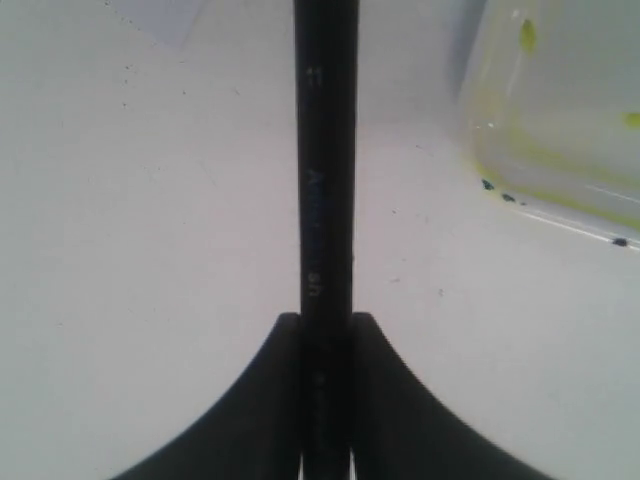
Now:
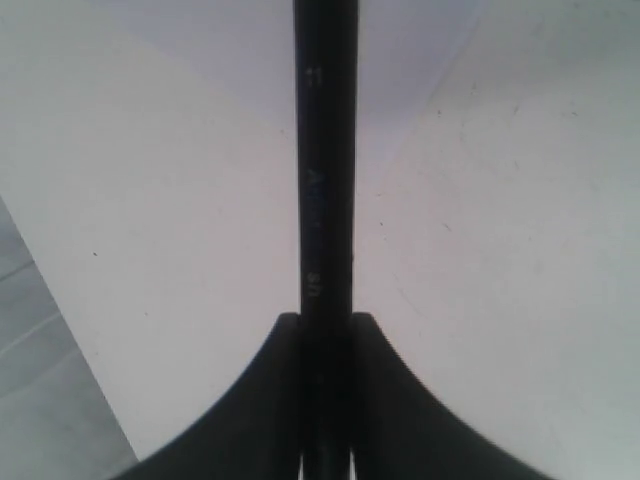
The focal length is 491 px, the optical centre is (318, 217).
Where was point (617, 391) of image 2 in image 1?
[361, 248]
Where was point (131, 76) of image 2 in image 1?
out of view
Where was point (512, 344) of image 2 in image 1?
[283, 210]
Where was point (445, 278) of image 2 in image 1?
[232, 148]
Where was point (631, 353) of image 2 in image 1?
[368, 209]
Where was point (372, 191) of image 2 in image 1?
[173, 63]
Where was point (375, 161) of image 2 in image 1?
[176, 33]
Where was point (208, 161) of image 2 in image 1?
[28, 33]
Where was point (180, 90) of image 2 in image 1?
out of view
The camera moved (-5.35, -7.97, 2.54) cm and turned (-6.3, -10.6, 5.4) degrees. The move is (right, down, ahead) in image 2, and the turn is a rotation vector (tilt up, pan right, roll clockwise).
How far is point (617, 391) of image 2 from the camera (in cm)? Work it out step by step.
In image 1: (361, 248)
Lens distortion: small
Without the rotation = (361, 248) rotated by (6.3, 10.6, -5.4) degrees = (455, 185)
Shift in y = 185 - 391 = -206 px
Pixels from centre = 185 - 217 = -32 px
Depth = (focal length × move down - pixels from centre × move ahead) / shift = (491 × (-7.97) - (-32) × 2.54) / (-206) = (-3913.27 - (-81.28)) / (-206) = -3831.99 / (-206) = 18.6 cm
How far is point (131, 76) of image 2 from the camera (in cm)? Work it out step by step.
In image 1: out of view, so can't triangulate
Estimated depth ≈ 23.1 cm
